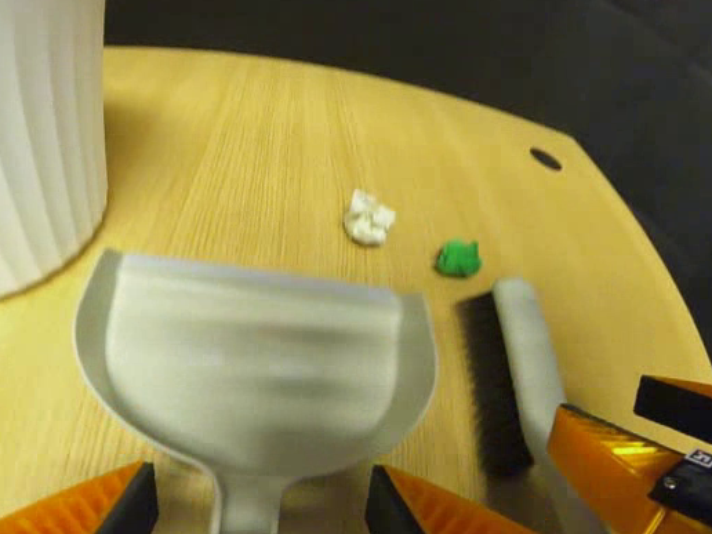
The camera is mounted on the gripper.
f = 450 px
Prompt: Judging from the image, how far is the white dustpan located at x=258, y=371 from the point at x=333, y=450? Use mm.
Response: 57 millimetres

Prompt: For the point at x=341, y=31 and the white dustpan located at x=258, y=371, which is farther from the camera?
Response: the point at x=341, y=31

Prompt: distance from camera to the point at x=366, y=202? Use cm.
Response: 29.1 centimetres

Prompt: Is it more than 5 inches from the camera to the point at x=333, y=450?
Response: yes

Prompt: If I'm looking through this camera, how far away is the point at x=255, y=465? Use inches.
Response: 6.7 inches

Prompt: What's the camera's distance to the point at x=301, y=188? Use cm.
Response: 30.5 centimetres

